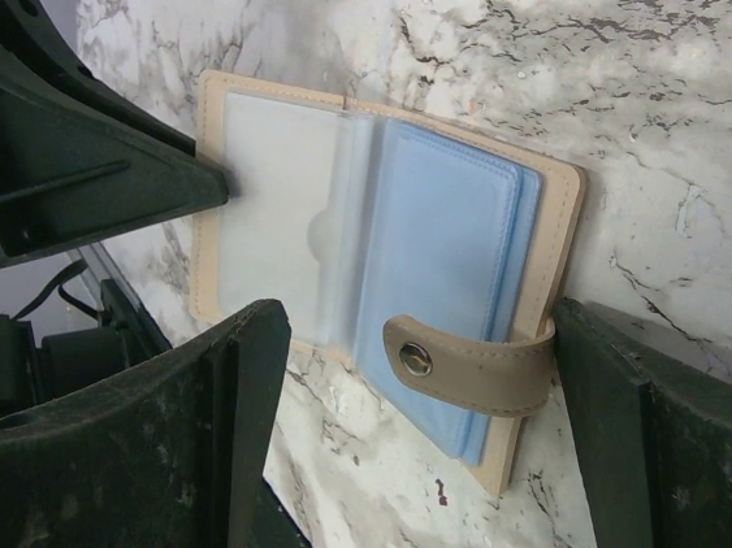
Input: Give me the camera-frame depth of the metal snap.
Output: 15.3cm
